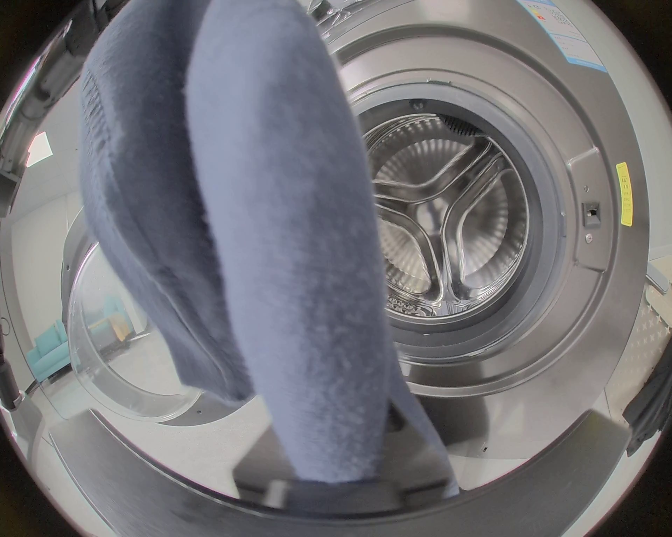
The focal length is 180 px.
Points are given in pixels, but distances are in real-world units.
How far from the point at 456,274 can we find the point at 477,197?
195 millimetres

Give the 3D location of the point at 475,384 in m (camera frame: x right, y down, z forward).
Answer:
(0.175, 0.147, 0.169)

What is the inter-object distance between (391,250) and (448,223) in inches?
6.67

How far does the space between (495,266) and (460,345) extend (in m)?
0.308

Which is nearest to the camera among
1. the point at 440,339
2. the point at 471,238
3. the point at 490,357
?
the point at 490,357

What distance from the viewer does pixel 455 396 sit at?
0.615 feet

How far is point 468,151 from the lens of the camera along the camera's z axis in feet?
1.029

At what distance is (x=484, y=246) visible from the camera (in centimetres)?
35.7

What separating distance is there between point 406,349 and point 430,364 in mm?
38

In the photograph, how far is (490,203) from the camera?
1.057 feet

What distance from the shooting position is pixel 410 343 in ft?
0.744

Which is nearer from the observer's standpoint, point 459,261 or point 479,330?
point 479,330

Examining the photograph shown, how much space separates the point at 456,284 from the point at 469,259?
0.074m

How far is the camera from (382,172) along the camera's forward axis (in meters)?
0.435

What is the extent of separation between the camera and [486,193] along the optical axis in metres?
0.321

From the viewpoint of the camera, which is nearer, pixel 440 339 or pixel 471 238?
pixel 440 339

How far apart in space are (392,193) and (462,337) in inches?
14.68

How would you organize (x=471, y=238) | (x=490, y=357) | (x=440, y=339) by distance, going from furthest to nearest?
(x=471, y=238), (x=440, y=339), (x=490, y=357)

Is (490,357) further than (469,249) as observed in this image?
No

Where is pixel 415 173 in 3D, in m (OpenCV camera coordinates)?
(0.190, -0.228, 0.389)

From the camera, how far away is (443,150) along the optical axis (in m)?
0.338

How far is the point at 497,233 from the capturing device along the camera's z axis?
33.2 cm

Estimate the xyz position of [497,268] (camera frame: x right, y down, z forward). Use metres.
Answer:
(0.382, 0.002, 0.347)
